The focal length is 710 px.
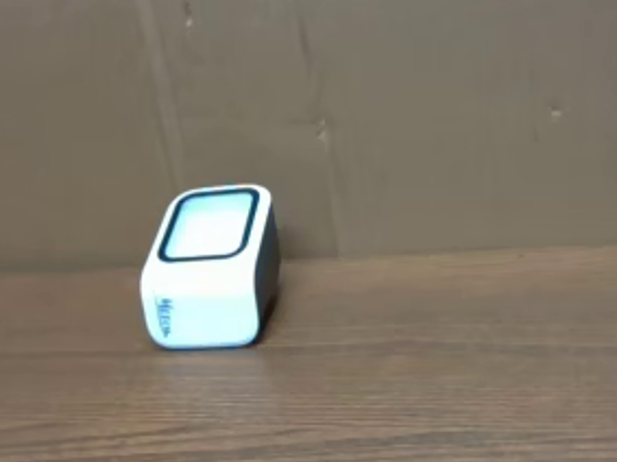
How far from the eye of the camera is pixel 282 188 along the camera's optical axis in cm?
65.2

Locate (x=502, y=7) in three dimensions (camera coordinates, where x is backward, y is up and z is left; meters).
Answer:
(-0.549, 0.169, -0.148)

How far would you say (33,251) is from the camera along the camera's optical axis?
75.2 centimetres

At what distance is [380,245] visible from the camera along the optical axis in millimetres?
647

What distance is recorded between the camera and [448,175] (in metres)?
0.606

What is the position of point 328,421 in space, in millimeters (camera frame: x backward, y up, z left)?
(-423, -116, -12)

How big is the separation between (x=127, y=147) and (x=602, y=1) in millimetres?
424

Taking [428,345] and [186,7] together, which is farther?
[186,7]

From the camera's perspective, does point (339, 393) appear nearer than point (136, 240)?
Yes

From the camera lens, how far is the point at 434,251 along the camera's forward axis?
63.5 centimetres

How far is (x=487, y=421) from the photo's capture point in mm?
399

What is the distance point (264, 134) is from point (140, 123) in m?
0.120

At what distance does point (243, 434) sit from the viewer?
0.424 meters

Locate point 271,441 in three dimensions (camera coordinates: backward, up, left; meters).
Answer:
(-0.415, -0.126, 0.022)

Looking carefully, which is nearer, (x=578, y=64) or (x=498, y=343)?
(x=498, y=343)

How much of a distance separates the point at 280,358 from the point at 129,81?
30.4 centimetres

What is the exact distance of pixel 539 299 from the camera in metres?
0.526

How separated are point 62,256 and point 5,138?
130 mm

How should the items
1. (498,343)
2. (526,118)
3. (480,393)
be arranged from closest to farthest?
1. (480,393)
2. (498,343)
3. (526,118)

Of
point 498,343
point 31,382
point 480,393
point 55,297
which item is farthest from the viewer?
point 55,297

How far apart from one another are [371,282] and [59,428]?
0.271 meters

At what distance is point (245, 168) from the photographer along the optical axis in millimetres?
654

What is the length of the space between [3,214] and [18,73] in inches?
6.10
